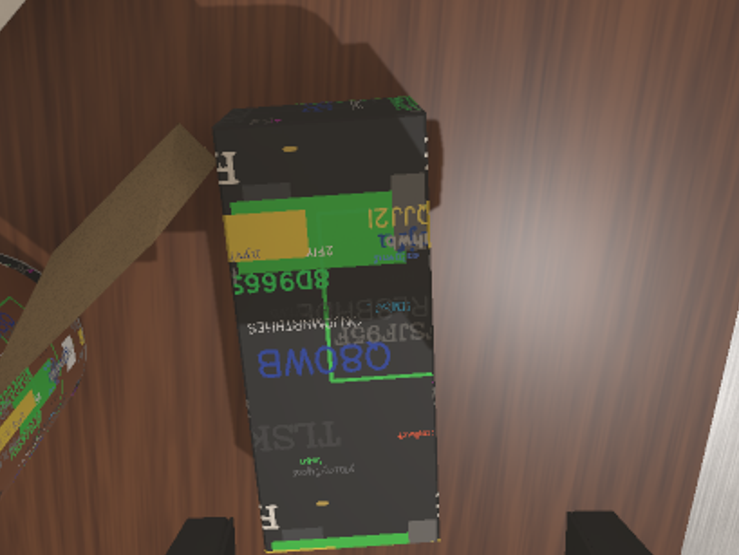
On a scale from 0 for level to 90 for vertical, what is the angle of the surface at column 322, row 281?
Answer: 0°
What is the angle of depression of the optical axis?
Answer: 70°
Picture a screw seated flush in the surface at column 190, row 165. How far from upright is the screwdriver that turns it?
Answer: 90°
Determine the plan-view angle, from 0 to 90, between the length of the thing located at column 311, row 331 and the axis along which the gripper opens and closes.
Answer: 87°
